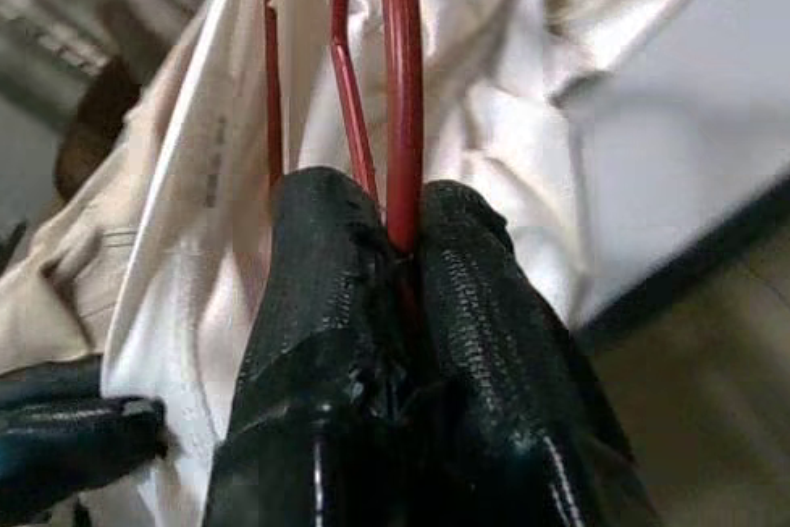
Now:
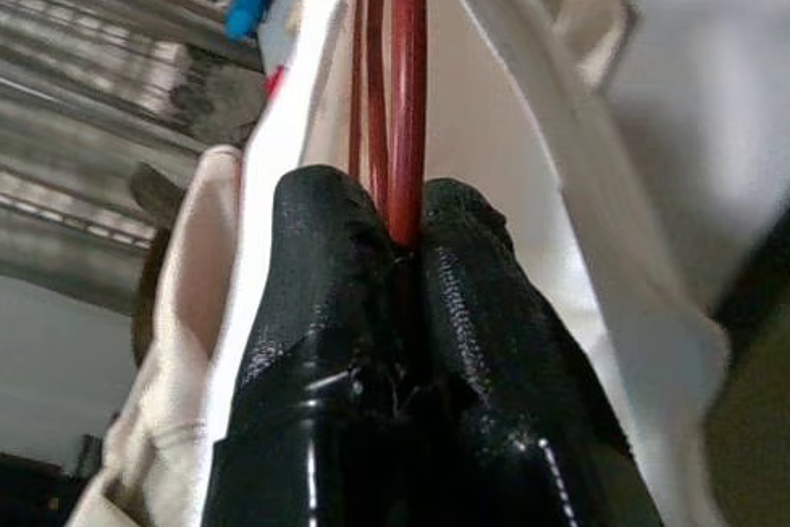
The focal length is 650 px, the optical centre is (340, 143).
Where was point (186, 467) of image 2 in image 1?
[123, 269]
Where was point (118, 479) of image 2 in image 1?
[57, 262]
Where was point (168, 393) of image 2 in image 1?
[127, 199]
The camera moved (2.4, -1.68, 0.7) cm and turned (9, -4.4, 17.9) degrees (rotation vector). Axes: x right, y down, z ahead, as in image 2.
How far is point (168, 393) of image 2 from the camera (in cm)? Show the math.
In image 1: (127, 199)
Lens distortion: small
Corrected for the turn = (127, 199) rotated by (-9, 4.4, -17.9) degrees = (218, 357)
Disparity in x = 218 - 168 = 50 px
Pixels from centre = 218 - 340 = -122 px
Depth = (focal length · move right - pixels from centre · move ahead) / disparity = (650 · 2.4 - (-122) · 0.7) / 50 = (1560 - (-85.4)) / 50 = 1645.4 / 50 = 32.9 cm
